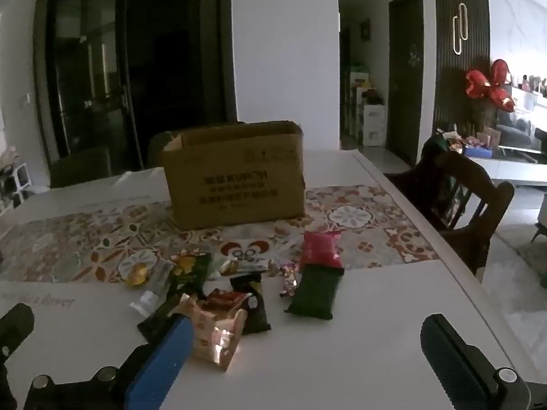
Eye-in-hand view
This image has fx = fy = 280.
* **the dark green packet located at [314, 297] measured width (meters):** 0.044
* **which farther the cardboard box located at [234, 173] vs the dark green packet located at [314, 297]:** cardboard box
